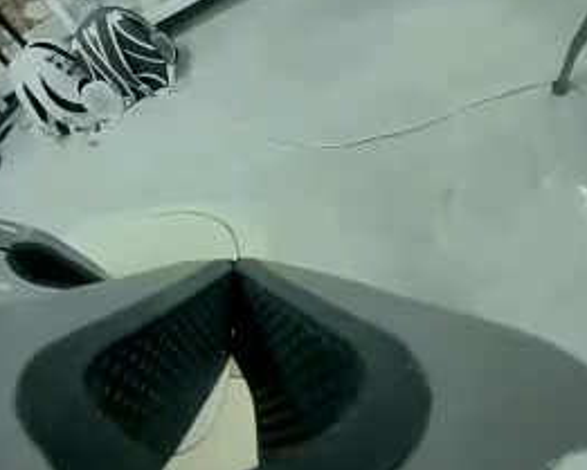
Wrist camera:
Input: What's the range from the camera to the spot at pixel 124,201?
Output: The depth is 95.1 cm.
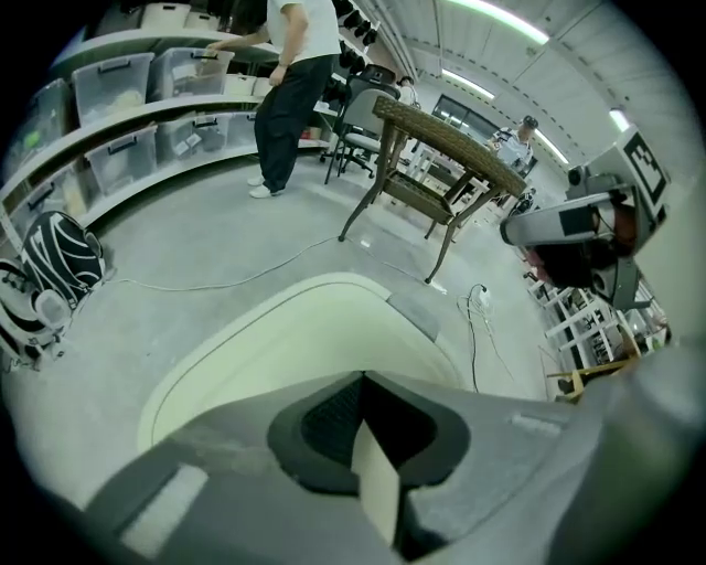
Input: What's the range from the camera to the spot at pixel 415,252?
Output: The depth is 104.5 cm.
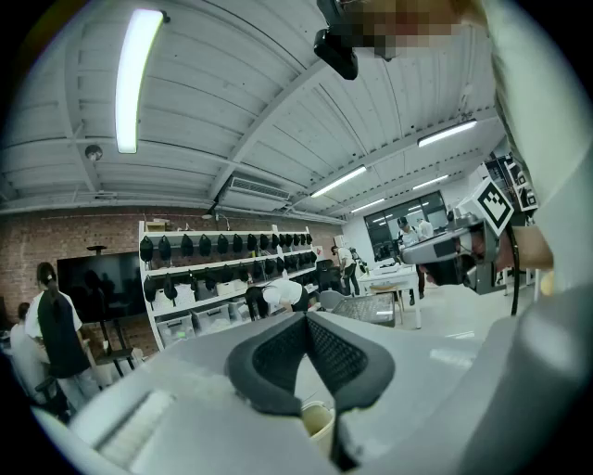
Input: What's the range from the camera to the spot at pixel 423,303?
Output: The depth is 179.8 cm.
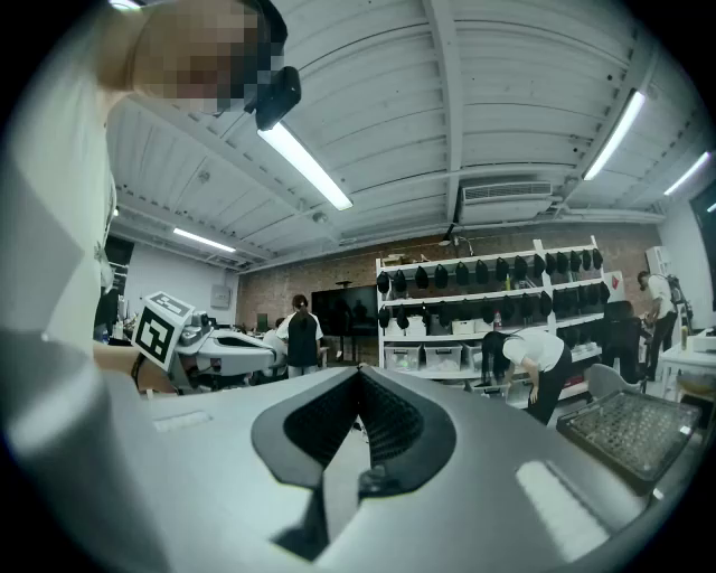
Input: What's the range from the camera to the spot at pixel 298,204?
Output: The depth is 212.9 cm.
